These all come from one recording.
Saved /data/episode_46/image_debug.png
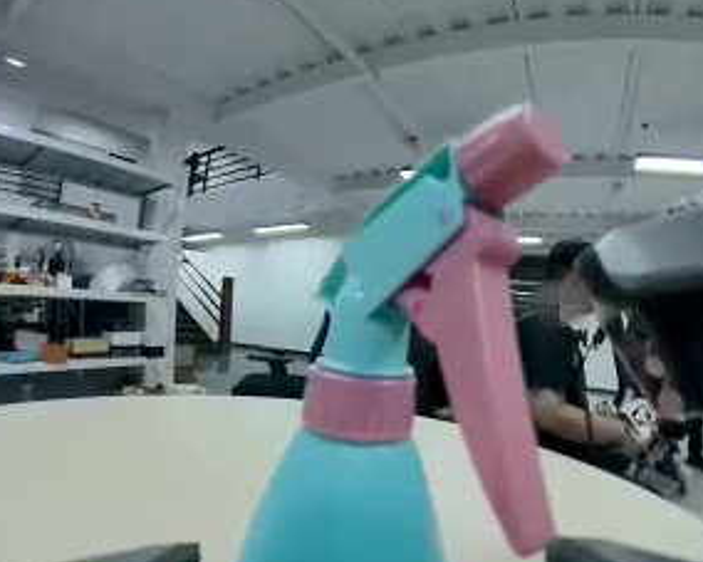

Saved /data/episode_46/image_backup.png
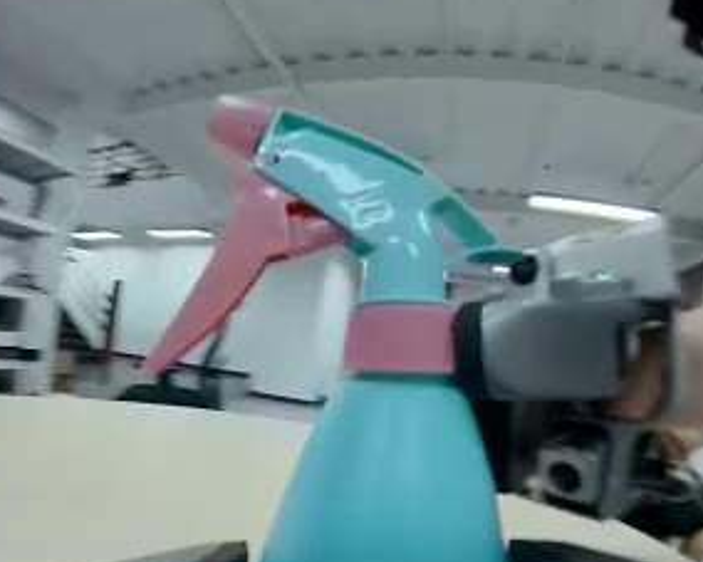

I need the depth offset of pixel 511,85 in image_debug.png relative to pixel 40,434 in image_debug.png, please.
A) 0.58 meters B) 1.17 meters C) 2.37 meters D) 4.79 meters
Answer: C
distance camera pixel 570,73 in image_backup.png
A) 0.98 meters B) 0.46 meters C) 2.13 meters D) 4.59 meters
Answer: C
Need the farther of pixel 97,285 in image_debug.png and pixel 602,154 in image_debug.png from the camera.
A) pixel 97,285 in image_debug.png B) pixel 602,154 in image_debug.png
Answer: B
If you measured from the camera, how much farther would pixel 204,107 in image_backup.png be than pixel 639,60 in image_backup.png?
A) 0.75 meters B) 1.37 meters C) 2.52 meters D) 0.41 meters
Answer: B
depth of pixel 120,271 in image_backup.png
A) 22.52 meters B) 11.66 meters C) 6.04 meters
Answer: C
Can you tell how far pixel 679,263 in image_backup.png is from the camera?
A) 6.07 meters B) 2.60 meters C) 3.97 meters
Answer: C
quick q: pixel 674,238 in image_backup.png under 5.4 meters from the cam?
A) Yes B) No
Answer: A
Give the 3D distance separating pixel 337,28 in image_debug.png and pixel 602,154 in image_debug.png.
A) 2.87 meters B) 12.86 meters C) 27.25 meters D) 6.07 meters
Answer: A
